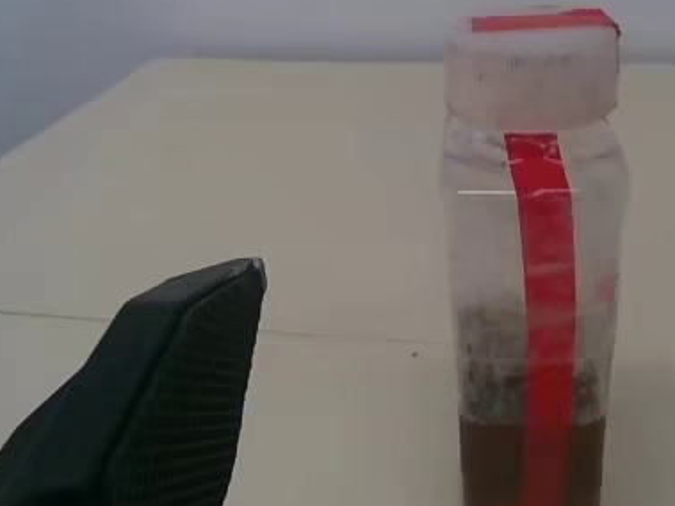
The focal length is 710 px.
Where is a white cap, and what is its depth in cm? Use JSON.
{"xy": [528, 72], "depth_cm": 14.5}
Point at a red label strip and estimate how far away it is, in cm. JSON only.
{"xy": [533, 152], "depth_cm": 15.2}
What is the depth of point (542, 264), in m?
0.160
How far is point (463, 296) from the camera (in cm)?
17.4
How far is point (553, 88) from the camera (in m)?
0.147
